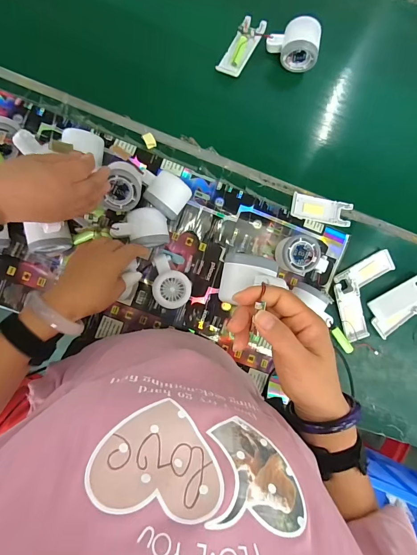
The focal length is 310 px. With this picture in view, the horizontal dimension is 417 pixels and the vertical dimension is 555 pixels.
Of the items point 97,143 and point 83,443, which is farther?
point 97,143

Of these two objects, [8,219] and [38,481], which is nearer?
[38,481]

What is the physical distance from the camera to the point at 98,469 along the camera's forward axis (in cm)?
17.3

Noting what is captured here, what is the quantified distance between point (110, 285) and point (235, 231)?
0.755 feet

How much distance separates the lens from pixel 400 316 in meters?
0.55

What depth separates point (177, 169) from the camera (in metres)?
0.51

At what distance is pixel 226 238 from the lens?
52.8cm

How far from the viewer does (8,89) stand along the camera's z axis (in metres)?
0.49

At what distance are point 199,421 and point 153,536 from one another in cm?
7.0

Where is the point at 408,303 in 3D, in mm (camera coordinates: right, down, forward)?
(349, 45, 549)

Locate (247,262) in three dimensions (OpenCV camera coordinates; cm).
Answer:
(4.3, -1.7, 34.2)

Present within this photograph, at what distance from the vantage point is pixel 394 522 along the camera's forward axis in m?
0.29

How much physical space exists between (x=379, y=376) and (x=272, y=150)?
3.355 ft

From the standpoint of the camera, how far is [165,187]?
0.47m

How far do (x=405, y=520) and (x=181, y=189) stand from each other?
46.3 cm

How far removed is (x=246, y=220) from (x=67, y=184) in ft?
0.94

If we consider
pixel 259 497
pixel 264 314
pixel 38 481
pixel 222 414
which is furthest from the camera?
pixel 264 314

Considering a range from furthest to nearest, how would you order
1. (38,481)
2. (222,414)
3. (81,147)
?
(81,147)
(222,414)
(38,481)

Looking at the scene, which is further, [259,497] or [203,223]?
[203,223]

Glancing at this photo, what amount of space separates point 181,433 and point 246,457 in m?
0.04

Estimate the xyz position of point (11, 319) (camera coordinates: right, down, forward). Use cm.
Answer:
(-22.1, 4.7, 35.4)

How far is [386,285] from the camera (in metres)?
0.55

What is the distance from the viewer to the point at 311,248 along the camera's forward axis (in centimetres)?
49.1
